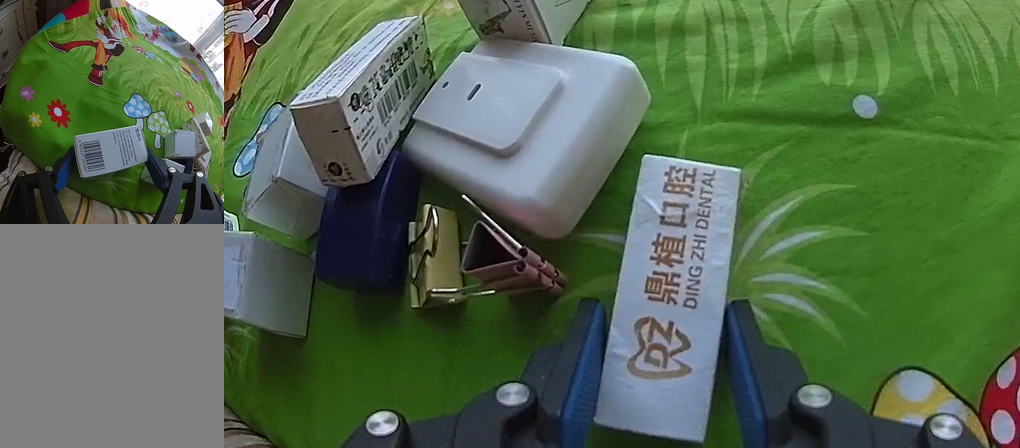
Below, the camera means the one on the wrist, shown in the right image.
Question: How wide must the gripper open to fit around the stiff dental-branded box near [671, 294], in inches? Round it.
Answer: 1

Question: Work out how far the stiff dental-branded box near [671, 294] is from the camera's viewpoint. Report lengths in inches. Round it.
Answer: 5

